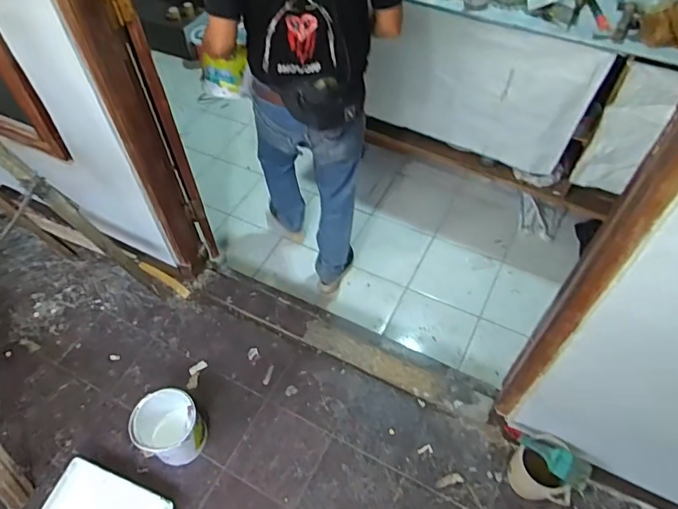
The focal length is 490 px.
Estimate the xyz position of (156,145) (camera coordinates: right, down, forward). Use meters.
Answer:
(-0.573, -0.340, 1.496)

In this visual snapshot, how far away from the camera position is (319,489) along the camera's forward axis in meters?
1.47

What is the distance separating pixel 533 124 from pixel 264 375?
134.5 centimetres

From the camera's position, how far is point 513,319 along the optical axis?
1.95m

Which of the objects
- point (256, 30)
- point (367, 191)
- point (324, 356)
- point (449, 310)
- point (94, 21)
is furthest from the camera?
point (367, 191)

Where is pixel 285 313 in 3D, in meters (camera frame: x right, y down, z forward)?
(-0.205, 0.221, 1.835)

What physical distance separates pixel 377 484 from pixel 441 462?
211 mm

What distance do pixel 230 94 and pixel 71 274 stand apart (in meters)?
1.06

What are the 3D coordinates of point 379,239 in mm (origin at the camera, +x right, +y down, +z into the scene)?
(178, -67, 2217)

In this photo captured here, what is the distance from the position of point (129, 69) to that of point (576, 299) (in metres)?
1.22

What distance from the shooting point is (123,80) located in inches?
50.39

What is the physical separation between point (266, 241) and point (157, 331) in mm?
632

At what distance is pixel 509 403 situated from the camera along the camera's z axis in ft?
4.72

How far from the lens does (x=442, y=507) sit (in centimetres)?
144.2

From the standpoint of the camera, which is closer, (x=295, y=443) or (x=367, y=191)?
(x=295, y=443)

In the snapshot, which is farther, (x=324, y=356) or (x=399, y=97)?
(x=399, y=97)

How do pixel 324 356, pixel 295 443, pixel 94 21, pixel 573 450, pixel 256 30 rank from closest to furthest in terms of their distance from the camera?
pixel 94 21, pixel 256 30, pixel 573 450, pixel 295 443, pixel 324 356

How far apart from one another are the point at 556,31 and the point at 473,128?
469 millimetres

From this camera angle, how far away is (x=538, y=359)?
1243mm

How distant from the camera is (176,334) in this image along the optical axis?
179.9 cm

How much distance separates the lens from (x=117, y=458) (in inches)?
60.19

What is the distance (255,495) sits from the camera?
1.46 m

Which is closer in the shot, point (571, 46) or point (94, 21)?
point (94, 21)
